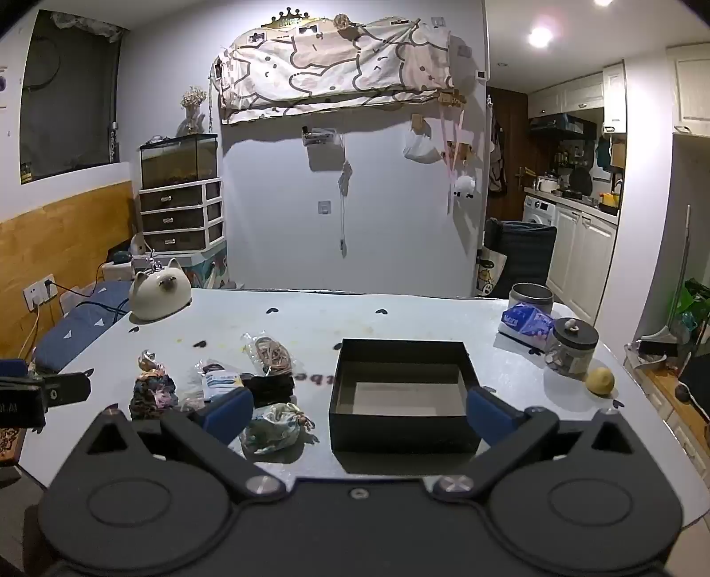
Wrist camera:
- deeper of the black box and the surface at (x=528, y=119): surface at (x=528, y=119)
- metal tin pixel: (x=530, y=294)
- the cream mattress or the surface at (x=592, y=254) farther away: not in view
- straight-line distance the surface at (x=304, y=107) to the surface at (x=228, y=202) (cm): 54.9
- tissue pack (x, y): (x=526, y=321)
